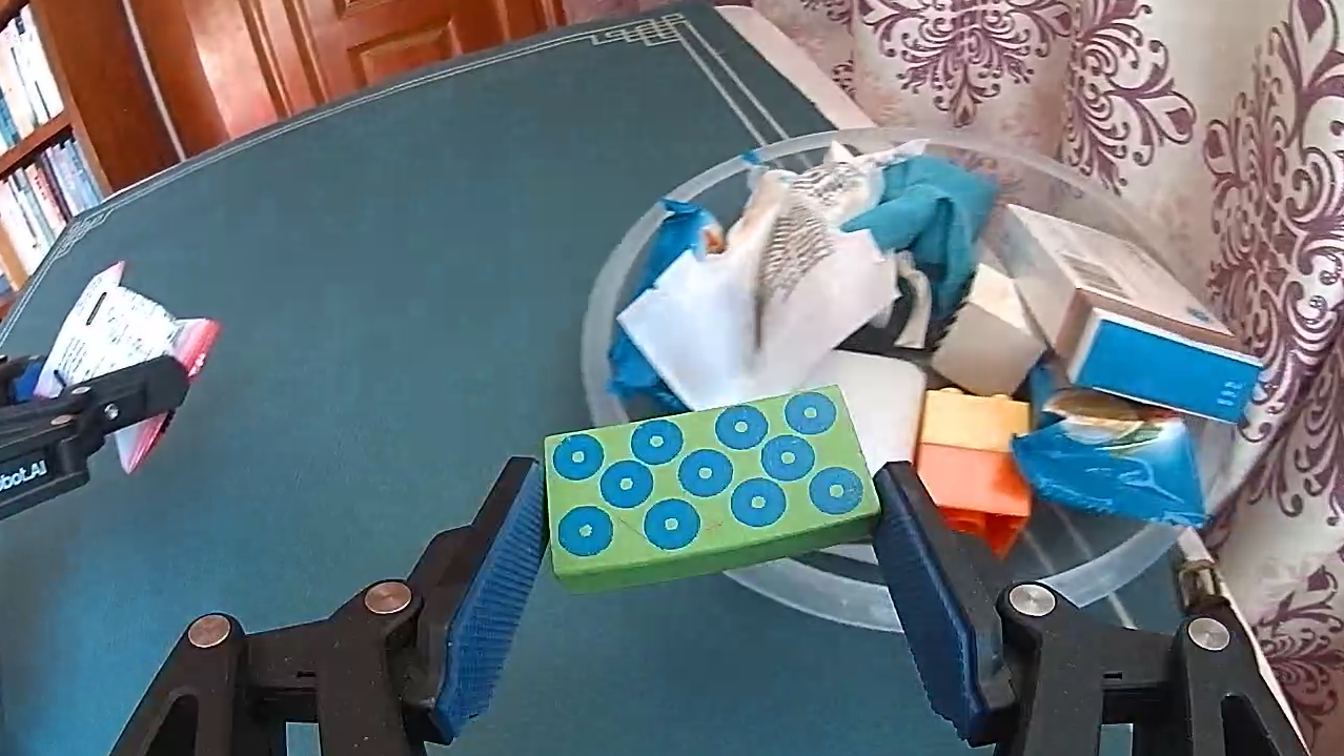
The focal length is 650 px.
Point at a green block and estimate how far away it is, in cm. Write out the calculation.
Position in the image: (707, 501)
Endpoints: (546, 520), (865, 463)
Apparent span = sqrt((865 - 546)^2 + (520 - 463)^2) = 324 px
Real span: about 5.9 cm
Distance = focal length * real span / apparent span = 650 * 5.9 / 324 = 11.8 cm
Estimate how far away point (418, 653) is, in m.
0.067
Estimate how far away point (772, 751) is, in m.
0.136
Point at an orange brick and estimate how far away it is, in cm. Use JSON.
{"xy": [975, 467], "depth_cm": 15.6}
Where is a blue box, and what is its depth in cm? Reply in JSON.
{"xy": [1164, 367], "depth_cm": 13.6}
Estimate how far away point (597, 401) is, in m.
0.187
